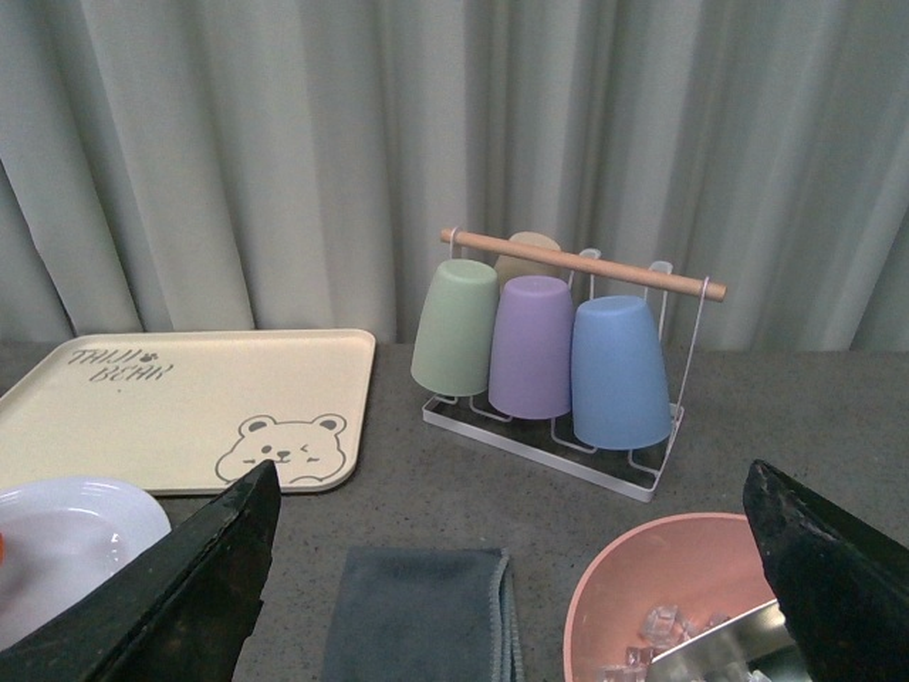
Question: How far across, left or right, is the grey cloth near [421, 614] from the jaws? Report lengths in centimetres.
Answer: left: 3.1

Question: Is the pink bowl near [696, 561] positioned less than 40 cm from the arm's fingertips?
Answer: yes

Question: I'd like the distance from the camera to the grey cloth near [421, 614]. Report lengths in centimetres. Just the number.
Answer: 37.9

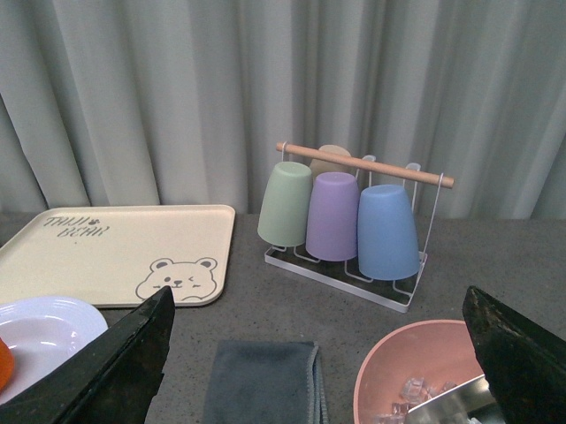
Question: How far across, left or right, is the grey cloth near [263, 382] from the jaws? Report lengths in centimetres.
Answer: left: 2.9

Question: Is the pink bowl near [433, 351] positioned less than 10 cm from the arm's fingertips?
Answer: no

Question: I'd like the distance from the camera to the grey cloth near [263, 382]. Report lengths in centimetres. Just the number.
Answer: 37.9

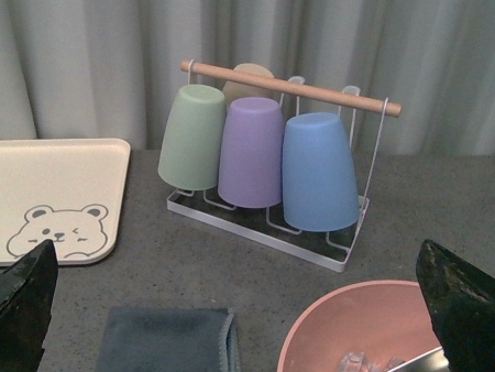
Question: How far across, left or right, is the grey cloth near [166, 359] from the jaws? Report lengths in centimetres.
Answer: left: 3.1

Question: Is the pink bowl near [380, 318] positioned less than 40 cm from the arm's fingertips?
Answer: yes

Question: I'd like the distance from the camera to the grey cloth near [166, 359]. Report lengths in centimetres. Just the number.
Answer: 37.8

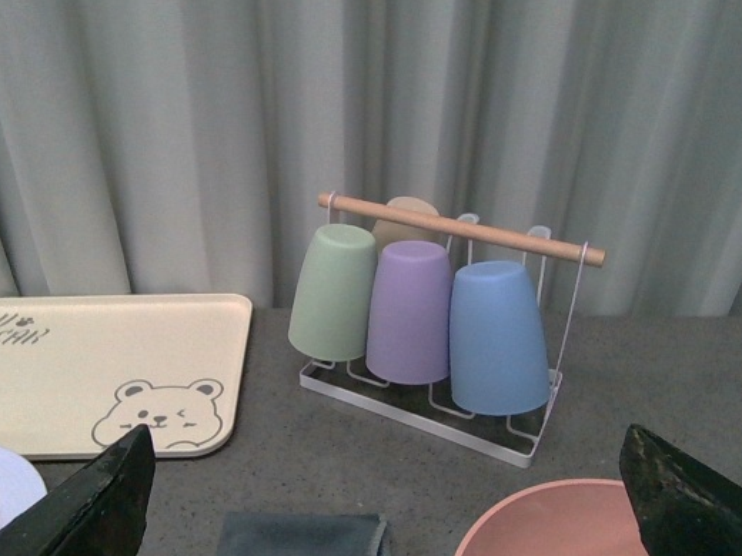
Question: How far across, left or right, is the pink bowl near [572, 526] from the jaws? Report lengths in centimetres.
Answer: right: 13.7

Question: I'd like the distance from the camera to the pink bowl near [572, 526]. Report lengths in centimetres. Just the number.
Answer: 33.7

